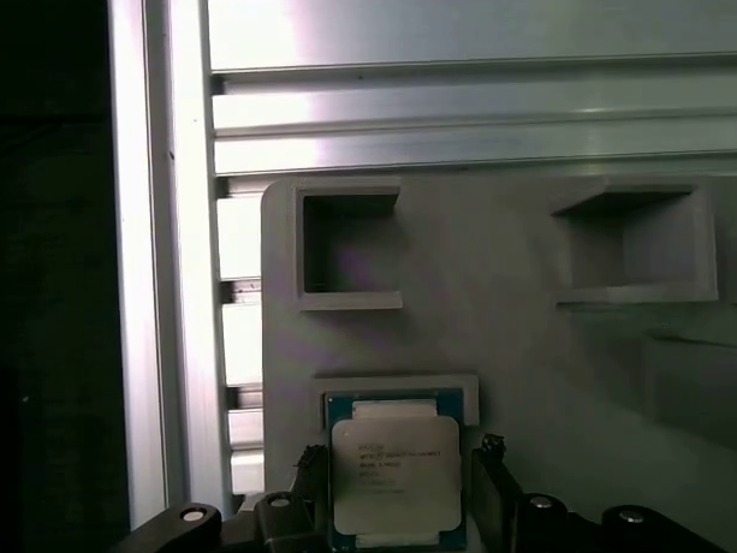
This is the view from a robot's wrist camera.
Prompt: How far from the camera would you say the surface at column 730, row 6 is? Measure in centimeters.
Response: From the look of it, the surface at column 730, row 6 is 18.9 centimetres from the camera.

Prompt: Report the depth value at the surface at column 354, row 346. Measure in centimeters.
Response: The surface at column 354, row 346 has a depth from the camera of 17.5 centimetres.

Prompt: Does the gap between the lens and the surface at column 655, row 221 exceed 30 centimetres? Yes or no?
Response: no

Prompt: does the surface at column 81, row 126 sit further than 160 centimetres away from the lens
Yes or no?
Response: no

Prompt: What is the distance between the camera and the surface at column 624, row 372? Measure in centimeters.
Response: The surface at column 624, row 372 is at a depth of 17.7 centimetres.

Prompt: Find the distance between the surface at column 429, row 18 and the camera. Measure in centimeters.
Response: The range from the camera to the surface at column 429, row 18 is 18.6 centimetres.

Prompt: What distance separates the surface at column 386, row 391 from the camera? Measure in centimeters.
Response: In this image, the depth of the surface at column 386, row 391 is roughly 16.2 centimetres.

